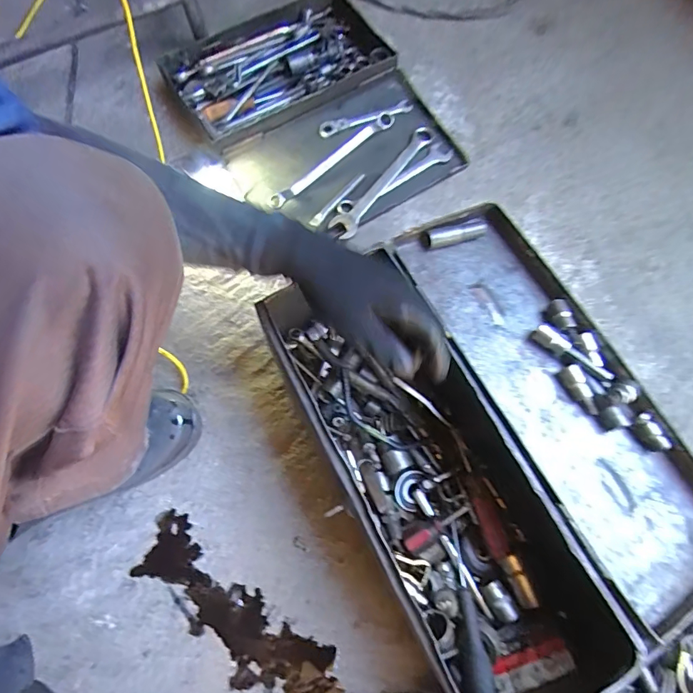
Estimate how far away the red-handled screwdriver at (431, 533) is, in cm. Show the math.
Opposite edges: (404, 548), (465, 506)
True size across the view ≈ 8.0 cm
Size in pixels = √((465 - 404)² + (548 - 506)²) = 74 px
Focal length ≈ 460 px
Depth = focal length · true size / size in pixels = 460 · 8.0 / 74 = 49.7 cm
